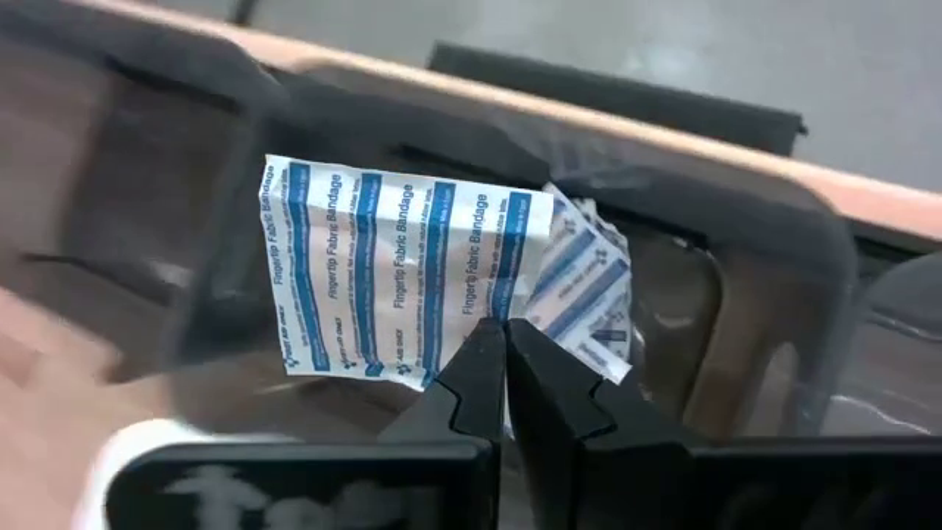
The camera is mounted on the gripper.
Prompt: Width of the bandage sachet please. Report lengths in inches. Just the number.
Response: 2.4

